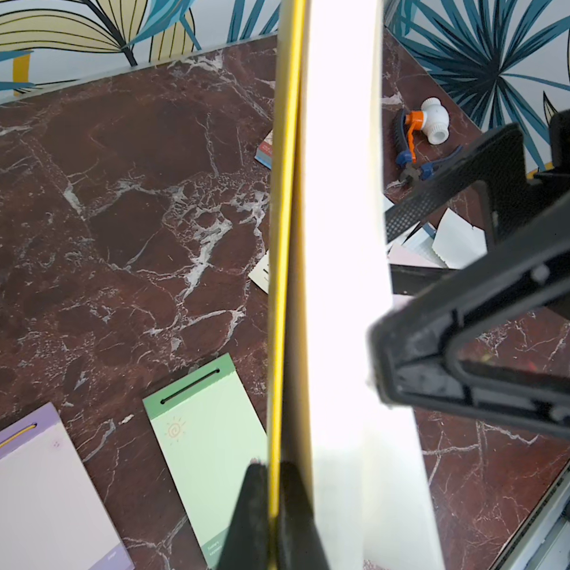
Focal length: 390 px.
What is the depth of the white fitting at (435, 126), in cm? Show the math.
True size ≈ 7.6 cm
Endpoints: (434, 97), (436, 144)
Apparent size = √((436 − 434)² + (144 − 97)²) = 47 px
Distance from the camera = focal length × true size / apparent size = 390 × 7.6 / 47 = 63.1 cm
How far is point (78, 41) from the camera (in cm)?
51.4
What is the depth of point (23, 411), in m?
0.35
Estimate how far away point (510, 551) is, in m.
0.40
